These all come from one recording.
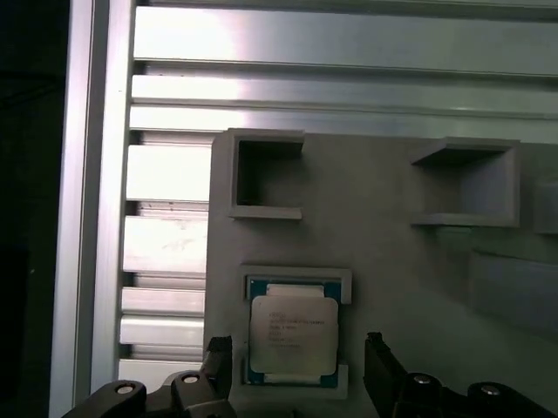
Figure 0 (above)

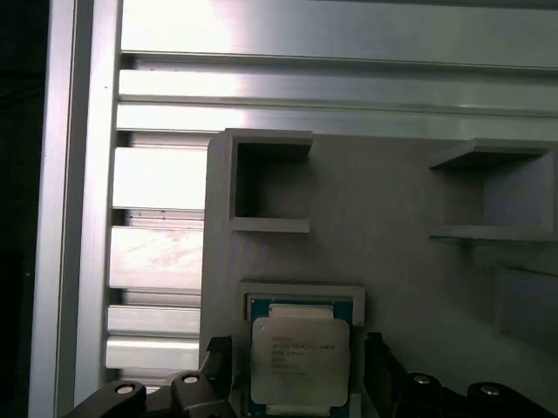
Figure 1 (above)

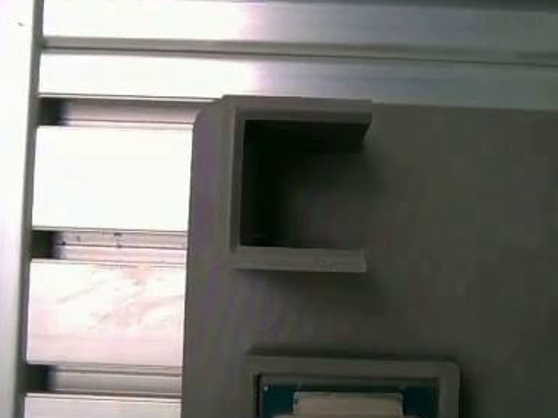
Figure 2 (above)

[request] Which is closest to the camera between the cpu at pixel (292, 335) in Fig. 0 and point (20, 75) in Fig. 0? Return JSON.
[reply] {"result": "cpu at pixel (292, 335) in Fig. 0"}
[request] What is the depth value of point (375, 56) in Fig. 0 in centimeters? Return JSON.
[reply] {"result_cm": 19.5}
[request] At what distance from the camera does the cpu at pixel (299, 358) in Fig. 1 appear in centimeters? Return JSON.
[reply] {"result_cm": 15.0}
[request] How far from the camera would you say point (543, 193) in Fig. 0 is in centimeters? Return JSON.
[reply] {"result_cm": 18.3}
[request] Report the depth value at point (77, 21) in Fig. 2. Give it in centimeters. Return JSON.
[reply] {"result_cm": 18.1}
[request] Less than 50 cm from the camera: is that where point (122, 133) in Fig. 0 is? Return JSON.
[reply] {"result": true}
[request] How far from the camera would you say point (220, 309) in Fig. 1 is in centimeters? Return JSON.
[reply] {"result_cm": 16.5}
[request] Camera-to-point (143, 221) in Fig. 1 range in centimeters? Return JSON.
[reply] {"result_cm": 17.7}
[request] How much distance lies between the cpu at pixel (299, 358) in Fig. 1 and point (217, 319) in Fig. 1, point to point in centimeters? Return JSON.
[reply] {"result_cm": 4.3}
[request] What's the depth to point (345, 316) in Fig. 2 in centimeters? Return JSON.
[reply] {"result_cm": 16.3}
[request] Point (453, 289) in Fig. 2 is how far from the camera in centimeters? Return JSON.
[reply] {"result_cm": 16.2}
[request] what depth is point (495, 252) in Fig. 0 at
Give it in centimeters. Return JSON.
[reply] {"result_cm": 18.6}
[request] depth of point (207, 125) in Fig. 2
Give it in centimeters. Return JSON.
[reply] {"result_cm": 17.0}
